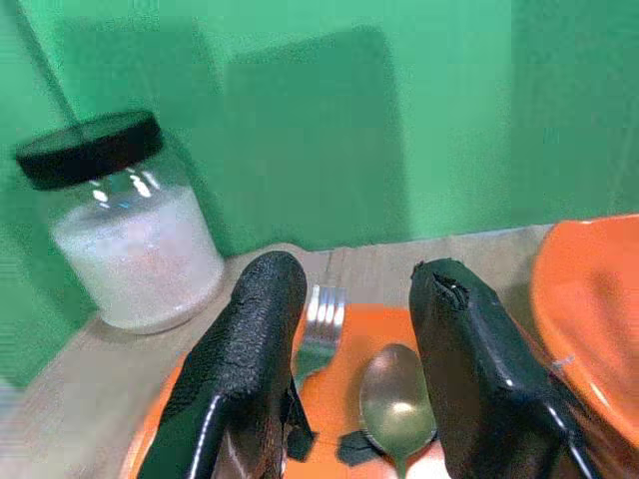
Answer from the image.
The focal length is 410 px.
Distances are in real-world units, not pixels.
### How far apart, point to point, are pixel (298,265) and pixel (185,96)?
27.9 cm

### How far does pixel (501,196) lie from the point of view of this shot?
33.6 cm

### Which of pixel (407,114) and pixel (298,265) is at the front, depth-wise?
Pixel (298,265)

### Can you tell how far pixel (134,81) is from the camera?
32.1 cm

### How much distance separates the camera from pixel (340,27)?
28.4 cm

